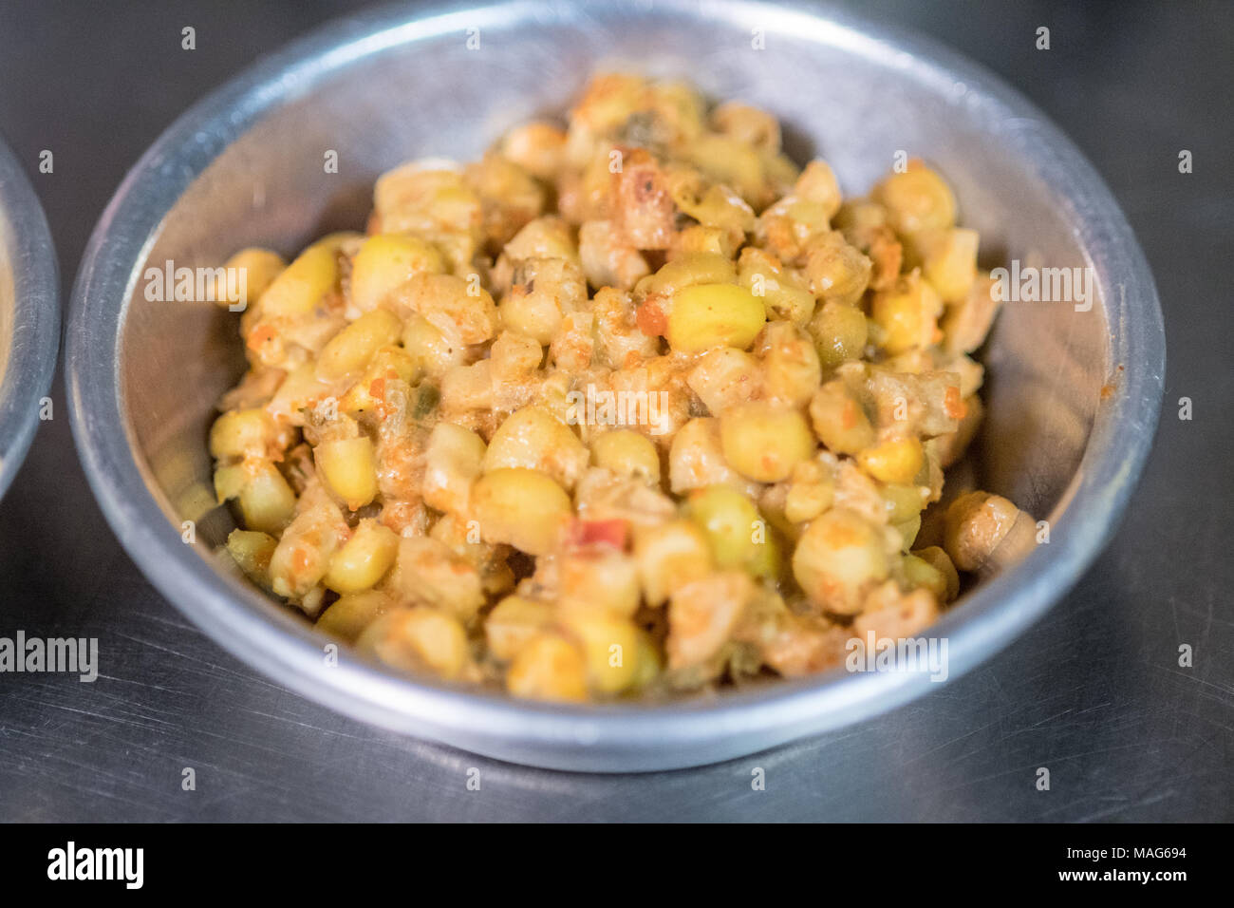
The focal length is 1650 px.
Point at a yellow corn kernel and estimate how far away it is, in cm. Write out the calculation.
Location: (418, 641)
Opposite edges: (361, 633), (467, 650)
Span in pixels = sqrt((467 - 361)^2 + (650 - 633)^2) = 107 px
Physical span ≈ 1.0 cm
Distance from the camera = focal length * physical span / span in pixels = 1650 * 1.0 / 107 = 15.4 cm
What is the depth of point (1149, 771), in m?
0.169
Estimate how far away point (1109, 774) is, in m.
0.169
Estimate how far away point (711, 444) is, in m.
0.167
